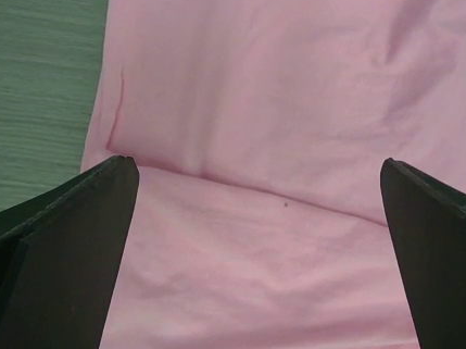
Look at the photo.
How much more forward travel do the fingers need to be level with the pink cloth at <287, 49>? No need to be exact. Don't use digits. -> Fourteen centimetres
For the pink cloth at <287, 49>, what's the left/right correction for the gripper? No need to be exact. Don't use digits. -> Right two centimetres
